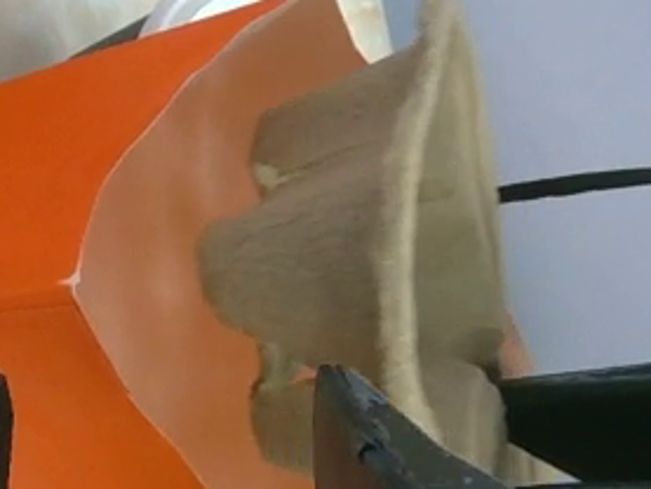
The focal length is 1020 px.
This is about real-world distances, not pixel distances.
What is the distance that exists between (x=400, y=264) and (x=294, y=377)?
0.037 meters

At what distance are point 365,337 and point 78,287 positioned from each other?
50 millimetres

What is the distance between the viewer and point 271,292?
18.5 cm

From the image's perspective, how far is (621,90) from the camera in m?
0.795

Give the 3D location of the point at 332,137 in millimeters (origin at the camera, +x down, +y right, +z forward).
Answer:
(-21, 1, 201)

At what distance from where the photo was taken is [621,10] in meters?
0.780

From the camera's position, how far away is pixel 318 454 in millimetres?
140

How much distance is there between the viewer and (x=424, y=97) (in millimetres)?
193

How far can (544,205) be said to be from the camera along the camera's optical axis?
86.0 centimetres

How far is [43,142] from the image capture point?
8.95 inches

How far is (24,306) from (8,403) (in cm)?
4.7

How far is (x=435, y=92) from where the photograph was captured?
199 millimetres

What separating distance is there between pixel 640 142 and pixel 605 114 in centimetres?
3.3

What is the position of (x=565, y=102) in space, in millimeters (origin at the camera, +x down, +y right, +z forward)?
(-109, 179, 820)

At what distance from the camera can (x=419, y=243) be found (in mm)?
242

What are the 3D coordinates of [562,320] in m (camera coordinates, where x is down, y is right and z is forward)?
(0.064, 0.191, 0.881)
